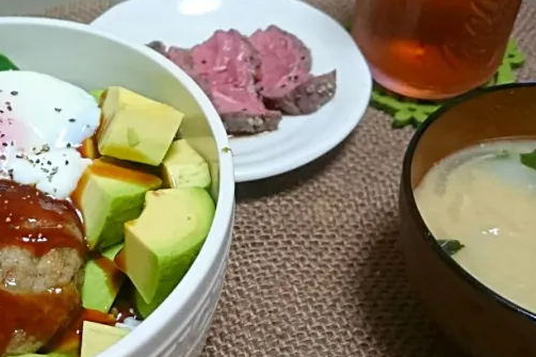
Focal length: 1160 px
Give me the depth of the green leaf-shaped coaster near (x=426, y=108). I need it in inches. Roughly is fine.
About 21 in from the camera.
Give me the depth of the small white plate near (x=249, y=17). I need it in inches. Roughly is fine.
About 22 in from the camera.
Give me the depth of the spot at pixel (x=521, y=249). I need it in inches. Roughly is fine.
About 16 in from the camera.
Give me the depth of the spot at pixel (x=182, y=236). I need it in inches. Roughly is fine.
About 15 in from the camera.
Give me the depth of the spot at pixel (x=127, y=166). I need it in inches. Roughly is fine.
About 16 in from the camera.
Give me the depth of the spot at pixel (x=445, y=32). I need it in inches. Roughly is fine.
About 20 in from the camera.
